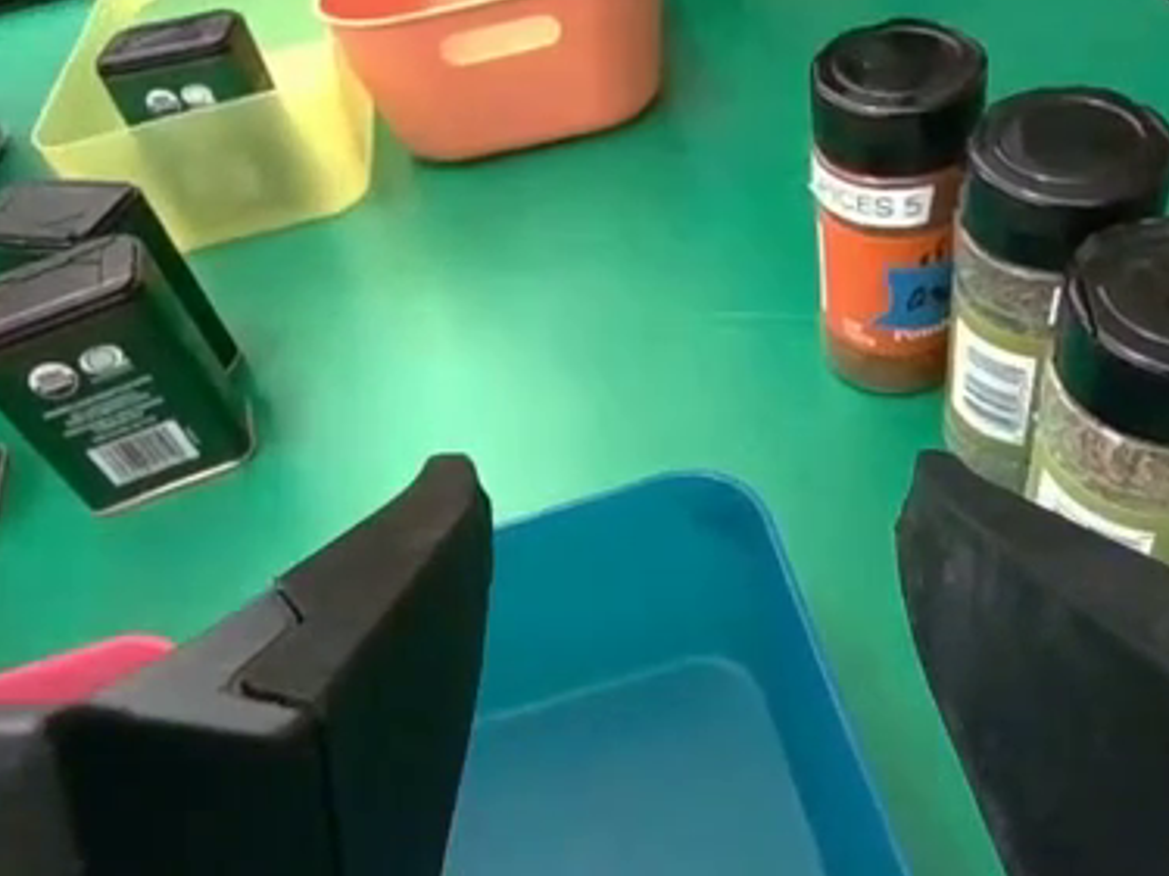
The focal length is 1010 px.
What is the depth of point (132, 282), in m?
0.299
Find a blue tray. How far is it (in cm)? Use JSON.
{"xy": [662, 771], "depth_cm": 24.6}
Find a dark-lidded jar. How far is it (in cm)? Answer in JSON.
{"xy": [1070, 166], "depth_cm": 21.8}
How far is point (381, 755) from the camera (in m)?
0.068
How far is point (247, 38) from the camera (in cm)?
42.2
